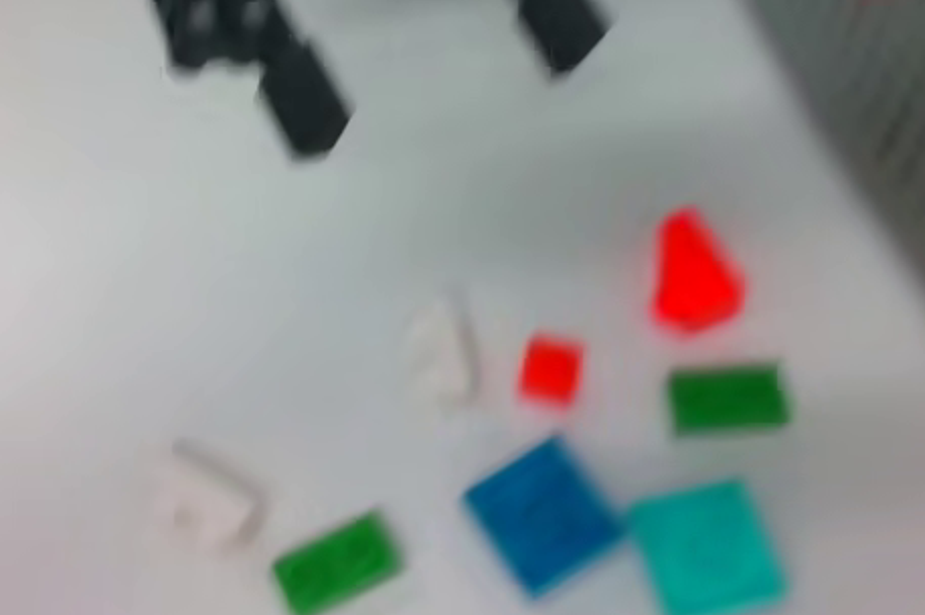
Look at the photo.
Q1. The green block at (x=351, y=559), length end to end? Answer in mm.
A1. 30 millimetres

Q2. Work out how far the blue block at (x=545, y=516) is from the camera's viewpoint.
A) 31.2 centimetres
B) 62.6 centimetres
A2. A) 31.2 centimetres

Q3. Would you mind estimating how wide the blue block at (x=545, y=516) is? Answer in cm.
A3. 2.9 centimetres

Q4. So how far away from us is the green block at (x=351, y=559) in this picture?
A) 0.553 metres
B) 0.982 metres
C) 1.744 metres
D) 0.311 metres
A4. D) 0.311 metres

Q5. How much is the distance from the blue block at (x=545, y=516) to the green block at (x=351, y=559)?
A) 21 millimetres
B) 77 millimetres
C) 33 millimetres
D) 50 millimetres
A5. D) 50 millimetres

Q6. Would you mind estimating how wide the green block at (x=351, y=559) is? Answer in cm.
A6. 1.7 centimetres

